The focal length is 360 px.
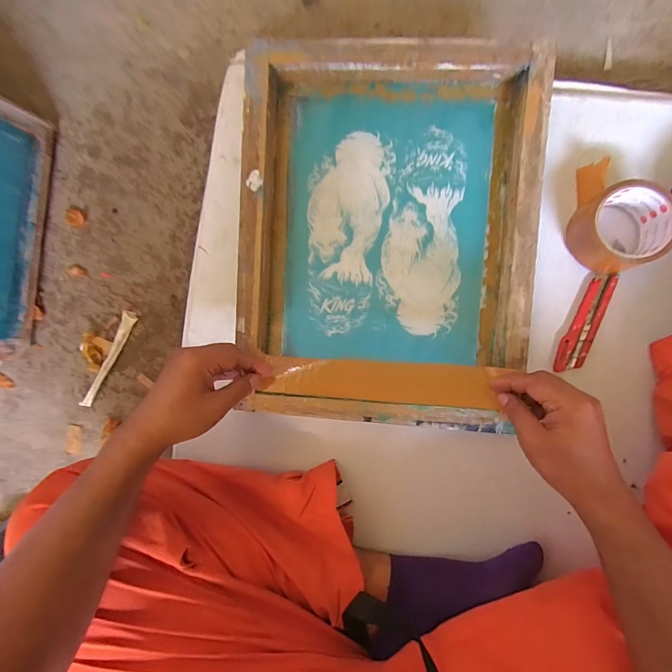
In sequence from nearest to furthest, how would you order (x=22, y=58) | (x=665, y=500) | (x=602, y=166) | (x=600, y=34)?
(x=665, y=500) < (x=602, y=166) < (x=600, y=34) < (x=22, y=58)

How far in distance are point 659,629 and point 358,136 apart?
21.77 inches

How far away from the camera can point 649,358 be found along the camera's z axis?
444 millimetres

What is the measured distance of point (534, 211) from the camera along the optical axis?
41.7 centimetres

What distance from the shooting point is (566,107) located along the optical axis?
0.437 m

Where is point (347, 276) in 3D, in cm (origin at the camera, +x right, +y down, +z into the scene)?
(1.6, -7.9, 47.4)

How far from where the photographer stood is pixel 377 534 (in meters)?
0.497

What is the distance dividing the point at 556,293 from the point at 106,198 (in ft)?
2.177

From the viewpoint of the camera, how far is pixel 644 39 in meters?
0.483

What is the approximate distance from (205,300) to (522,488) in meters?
0.498

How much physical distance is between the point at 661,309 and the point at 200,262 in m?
0.586

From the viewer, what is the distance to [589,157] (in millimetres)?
439

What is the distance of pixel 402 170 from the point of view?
0.456 meters

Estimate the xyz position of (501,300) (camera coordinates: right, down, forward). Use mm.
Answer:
(207, -44, 449)

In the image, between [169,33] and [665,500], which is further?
[169,33]

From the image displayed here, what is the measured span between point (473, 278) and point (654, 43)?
40.8 centimetres

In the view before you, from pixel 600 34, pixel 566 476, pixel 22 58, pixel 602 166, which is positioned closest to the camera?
pixel 566 476

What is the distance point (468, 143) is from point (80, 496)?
55.0cm

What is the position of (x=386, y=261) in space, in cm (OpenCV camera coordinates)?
(6.5, -9.8, 46.9)

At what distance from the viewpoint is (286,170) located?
18.51 inches

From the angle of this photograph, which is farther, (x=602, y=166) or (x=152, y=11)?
(x=152, y=11)

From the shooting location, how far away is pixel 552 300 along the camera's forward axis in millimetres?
460

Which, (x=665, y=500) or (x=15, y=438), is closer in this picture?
(x=665, y=500)
